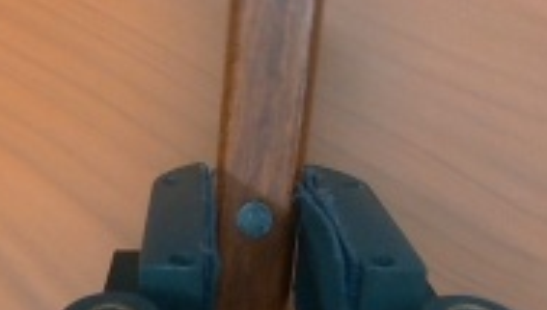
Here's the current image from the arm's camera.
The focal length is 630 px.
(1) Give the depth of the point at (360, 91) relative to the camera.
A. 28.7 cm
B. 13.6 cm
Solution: B.
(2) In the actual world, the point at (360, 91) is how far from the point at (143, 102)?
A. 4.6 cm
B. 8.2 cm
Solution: A.
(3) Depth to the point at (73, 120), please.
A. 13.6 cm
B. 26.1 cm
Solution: A.
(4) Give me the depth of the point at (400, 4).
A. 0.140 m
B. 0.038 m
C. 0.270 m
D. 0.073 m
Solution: A.
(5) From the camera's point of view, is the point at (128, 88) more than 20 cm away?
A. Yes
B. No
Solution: B.
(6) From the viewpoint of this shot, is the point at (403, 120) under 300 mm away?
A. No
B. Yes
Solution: B.
